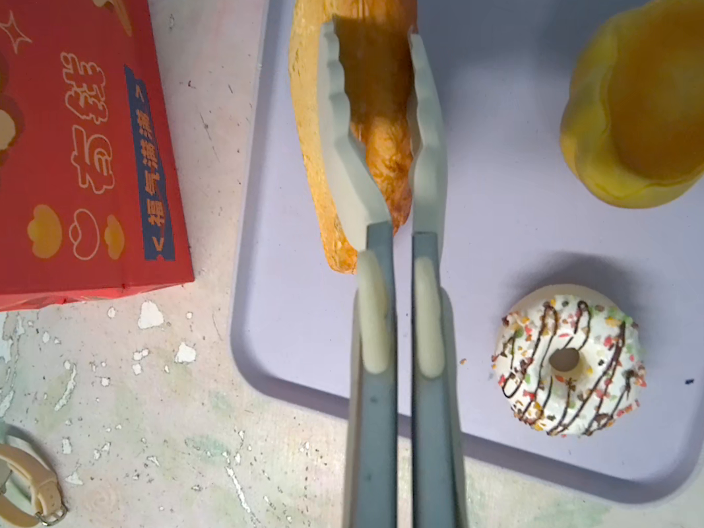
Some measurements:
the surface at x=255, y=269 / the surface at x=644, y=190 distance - 0.21 m
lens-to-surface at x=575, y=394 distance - 0.20 m
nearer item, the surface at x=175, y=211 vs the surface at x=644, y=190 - the surface at x=644, y=190
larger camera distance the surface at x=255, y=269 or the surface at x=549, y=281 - the surface at x=255, y=269
